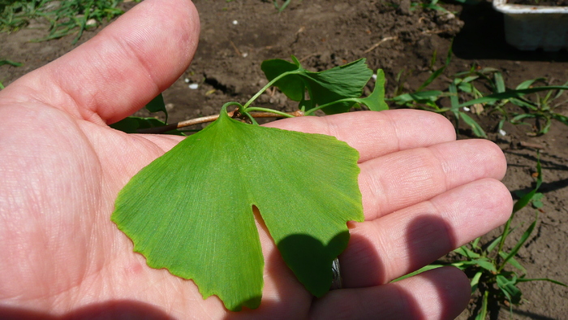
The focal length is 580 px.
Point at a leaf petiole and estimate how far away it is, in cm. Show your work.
Position in the image: (266, 88)
Endpoints: (240, 109), (300, 69)
Span in the image = √((300 − 240)² + (109 − 69)²) = 72 px
Actual span ≈ 2.5 cm
Depth = focal length × actual span ÷ span in the image = 580 × 2.5 ÷ 72 = 20.1 cm
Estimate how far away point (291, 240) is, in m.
0.174
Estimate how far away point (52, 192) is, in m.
0.163
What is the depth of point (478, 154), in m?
0.211
